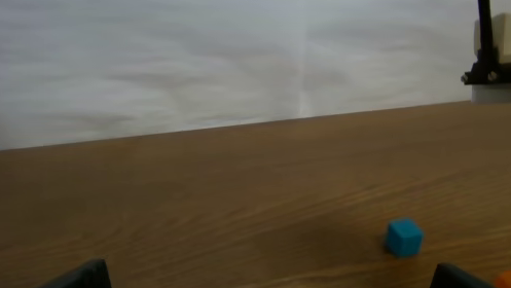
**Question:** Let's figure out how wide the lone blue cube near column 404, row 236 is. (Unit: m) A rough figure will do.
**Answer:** approximately 0.04 m

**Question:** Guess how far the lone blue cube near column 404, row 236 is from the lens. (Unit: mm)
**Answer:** approximately 342 mm

